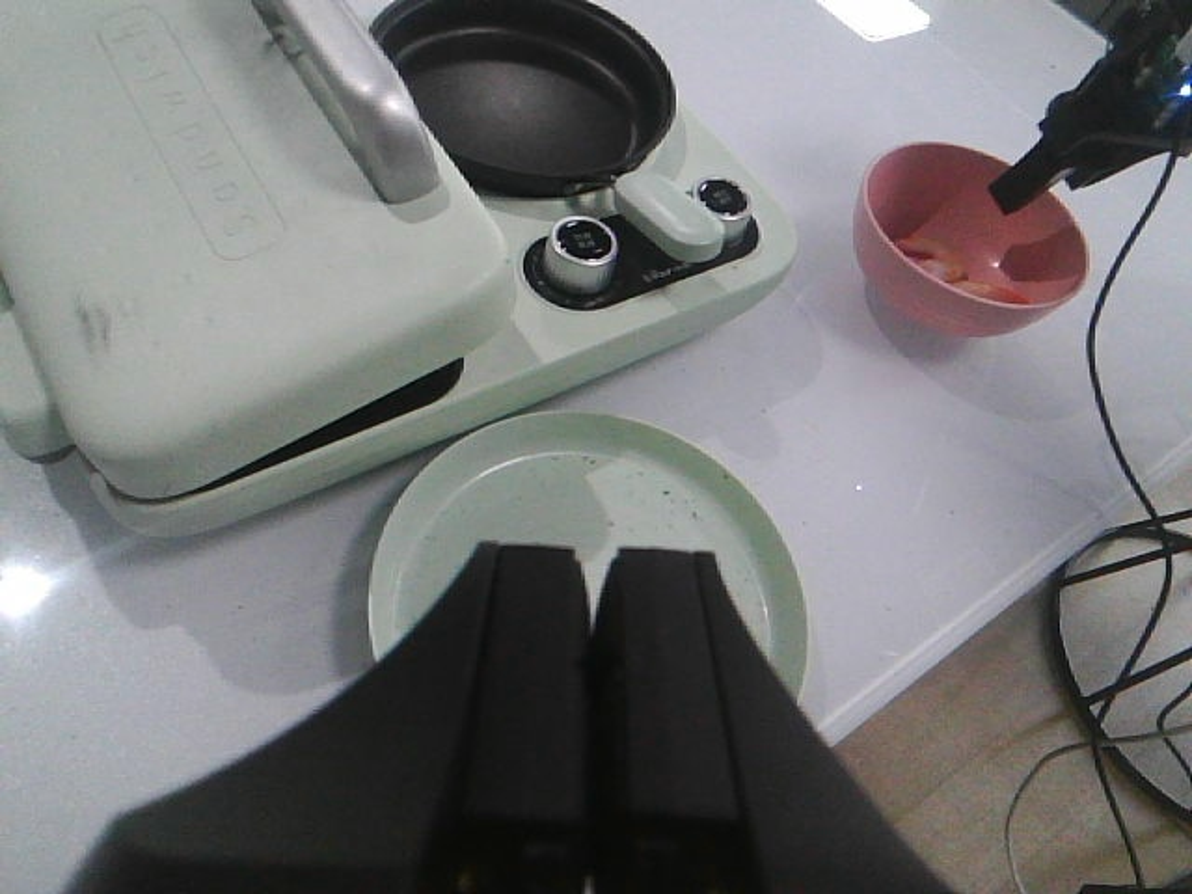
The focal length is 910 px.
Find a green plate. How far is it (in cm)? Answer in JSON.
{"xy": [585, 483], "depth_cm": 43.2}
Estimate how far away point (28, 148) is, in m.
0.35
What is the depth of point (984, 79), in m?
0.73
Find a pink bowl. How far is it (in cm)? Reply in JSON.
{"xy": [924, 190], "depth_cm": 57.1}
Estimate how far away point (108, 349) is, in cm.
31.2
